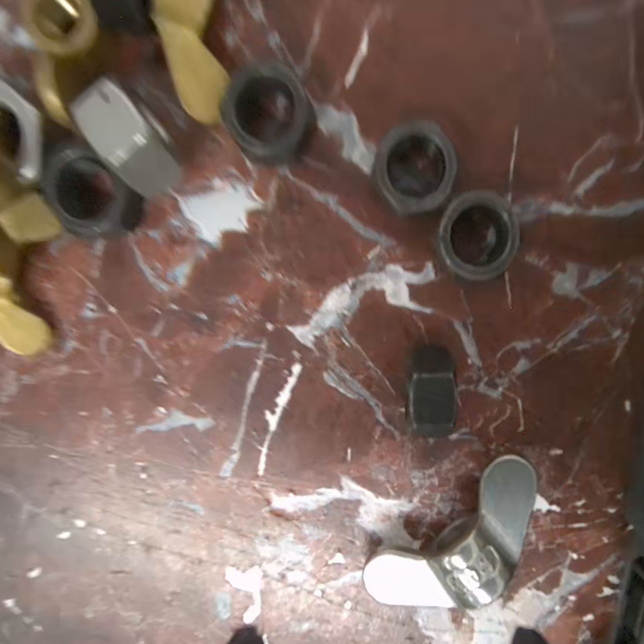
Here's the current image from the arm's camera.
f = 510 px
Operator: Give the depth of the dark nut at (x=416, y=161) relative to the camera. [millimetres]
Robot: 137
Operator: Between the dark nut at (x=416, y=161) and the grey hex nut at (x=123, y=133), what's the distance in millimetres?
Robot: 71
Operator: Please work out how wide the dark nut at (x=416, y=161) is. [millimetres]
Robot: 21
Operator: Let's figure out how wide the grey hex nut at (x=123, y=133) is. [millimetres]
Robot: 14
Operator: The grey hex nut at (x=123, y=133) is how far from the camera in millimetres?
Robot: 114
